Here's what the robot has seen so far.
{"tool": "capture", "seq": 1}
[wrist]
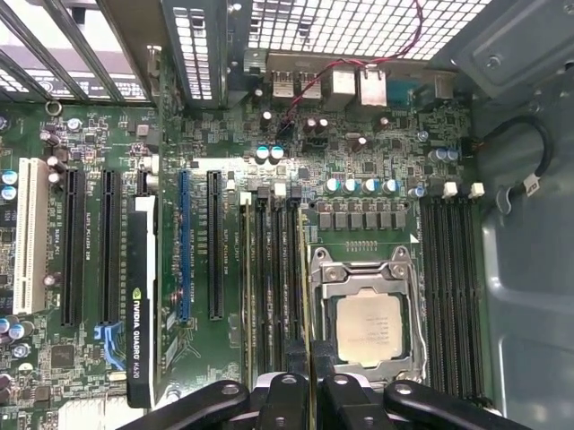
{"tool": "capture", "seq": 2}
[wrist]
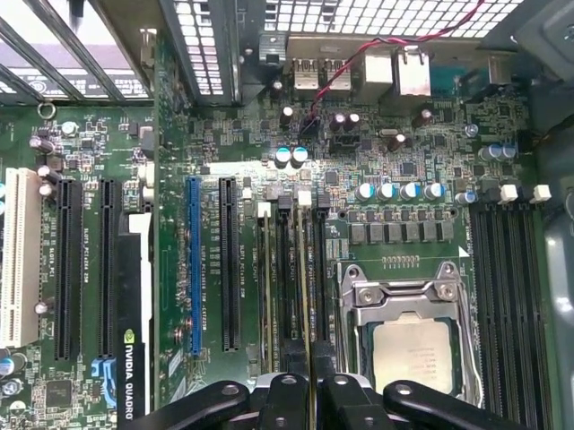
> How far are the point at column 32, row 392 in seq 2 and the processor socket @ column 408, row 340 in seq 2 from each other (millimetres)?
194 mm
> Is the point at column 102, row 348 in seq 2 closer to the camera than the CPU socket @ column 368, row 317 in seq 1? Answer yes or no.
Yes
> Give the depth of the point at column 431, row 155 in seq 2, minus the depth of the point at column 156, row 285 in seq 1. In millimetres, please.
59 mm
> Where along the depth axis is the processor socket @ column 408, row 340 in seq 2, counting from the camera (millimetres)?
190 mm
